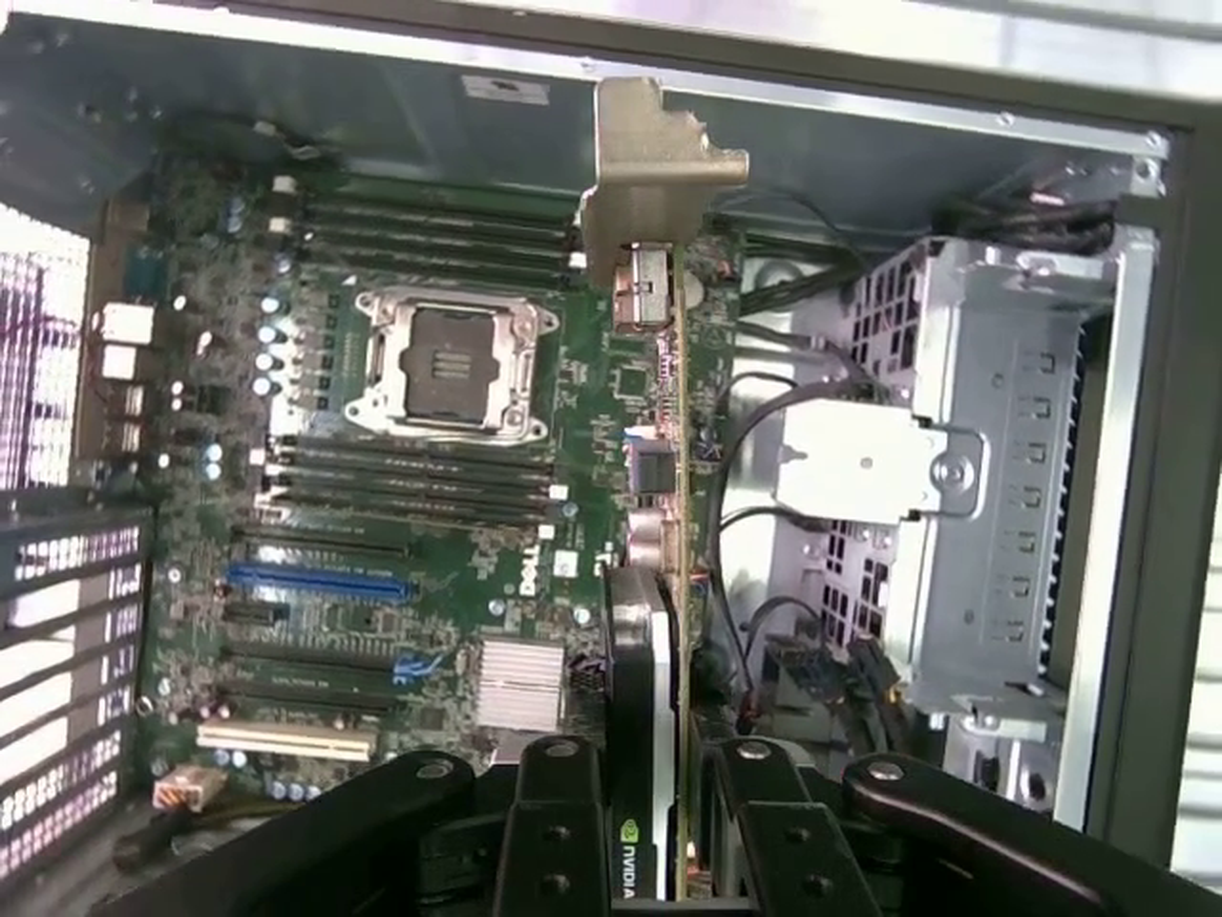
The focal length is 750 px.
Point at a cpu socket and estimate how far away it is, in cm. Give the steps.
Position in the image: (451, 352)
Endpoints: (367, 357), (534, 374)
Size in the image = √((534 - 367)² + (374 - 357)²) = 168 px
True size ≈ 8.5 cm
Depth = focal length × true size / size in the image = 750 × 8.5 / 168 = 37.9 cm
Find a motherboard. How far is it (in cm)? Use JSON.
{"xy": [413, 430], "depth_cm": 38.5}
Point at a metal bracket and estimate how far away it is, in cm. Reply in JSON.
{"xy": [659, 170], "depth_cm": 12.4}
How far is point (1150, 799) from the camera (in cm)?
25.2
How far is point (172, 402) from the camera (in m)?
0.379
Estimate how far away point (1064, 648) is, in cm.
31.1
